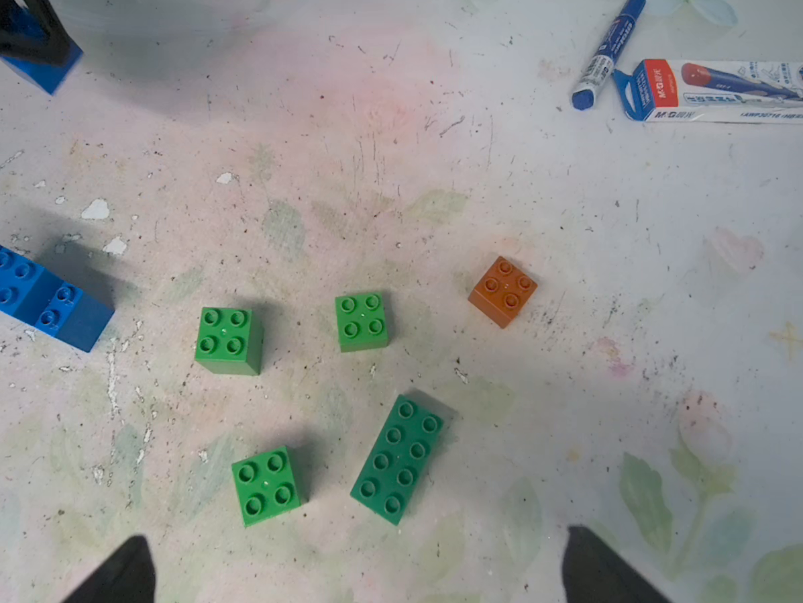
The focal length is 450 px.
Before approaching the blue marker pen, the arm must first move 226 millimetres to the right and 104 millimetres up.
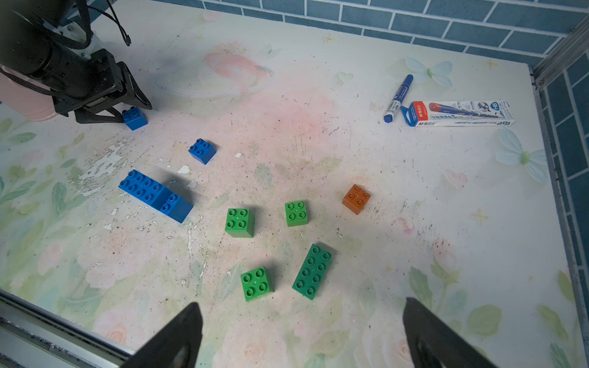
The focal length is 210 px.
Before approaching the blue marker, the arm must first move 209 millimetres to the right and 71 millimetres up.
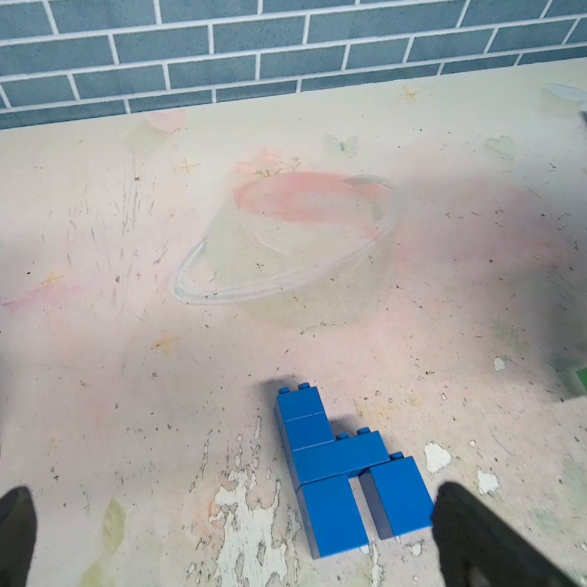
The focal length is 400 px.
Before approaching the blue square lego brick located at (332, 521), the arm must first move 63 millimetres to the right and 166 millimetres down.
